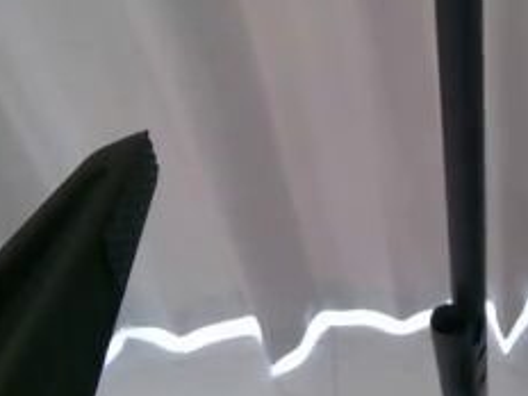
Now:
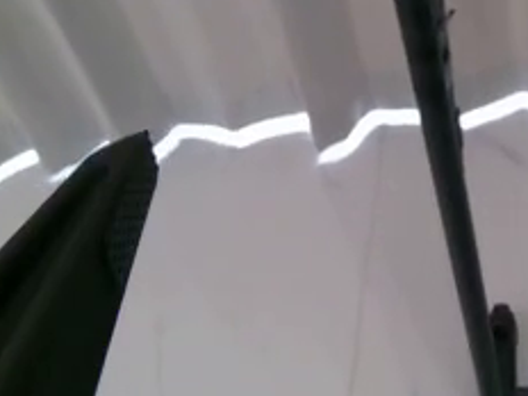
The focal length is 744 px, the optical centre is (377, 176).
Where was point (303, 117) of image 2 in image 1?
[252, 321]
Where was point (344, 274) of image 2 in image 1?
out of view
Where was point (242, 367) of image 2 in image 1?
out of view
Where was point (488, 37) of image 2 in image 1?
[435, 243]
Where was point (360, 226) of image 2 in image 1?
out of view
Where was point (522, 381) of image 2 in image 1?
out of view
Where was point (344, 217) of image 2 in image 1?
out of view
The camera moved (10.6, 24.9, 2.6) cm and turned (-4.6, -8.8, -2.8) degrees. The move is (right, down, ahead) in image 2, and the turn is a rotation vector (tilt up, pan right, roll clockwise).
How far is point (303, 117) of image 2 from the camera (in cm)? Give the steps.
In image 1: (252, 321)
Lens distortion: small
Corrected for the turn = (252, 321) rotated by (4.6, 8.8, 2.8) degrees = (363, 255)
Parallax in y = 255 - 117 = 138 px
Pixels from centre = 255 - 176 = 79 px
Depth = (focal length * move down - pixels from centre * move ahead) / parallax = (744 * 24.9 - 79 * 2.6) / 138 = (18525.6 - 205.4) / 138 = 18320.2 / 138 = 132.8 cm
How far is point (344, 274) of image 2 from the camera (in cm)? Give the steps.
In image 1: out of view, so can't triangulate
Estimated depth ~ 111.1 cm
